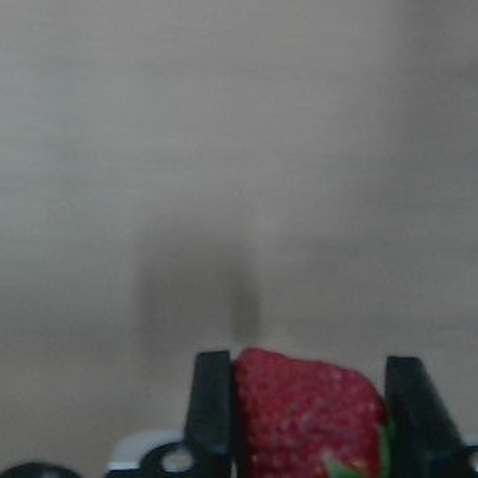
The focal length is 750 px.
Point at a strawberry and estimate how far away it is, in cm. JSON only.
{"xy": [313, 469], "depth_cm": 12.4}
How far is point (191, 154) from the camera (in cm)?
15.1
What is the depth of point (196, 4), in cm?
14.6
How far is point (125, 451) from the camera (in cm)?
12.0
